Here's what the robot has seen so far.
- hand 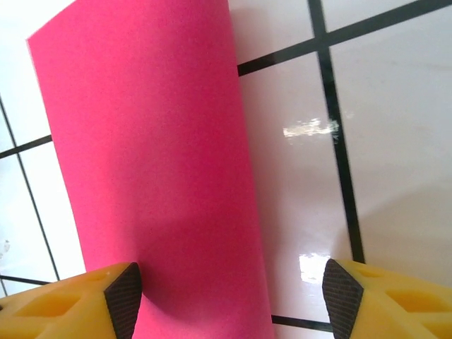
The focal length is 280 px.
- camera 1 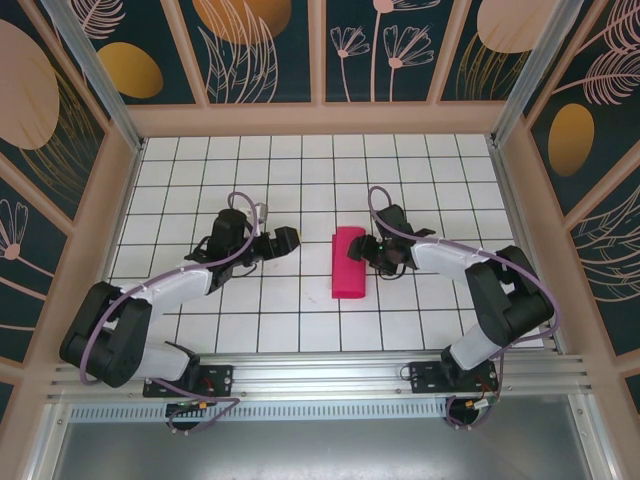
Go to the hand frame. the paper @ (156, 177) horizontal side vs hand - Left.
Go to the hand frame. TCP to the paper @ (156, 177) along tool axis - 0.4 inches.
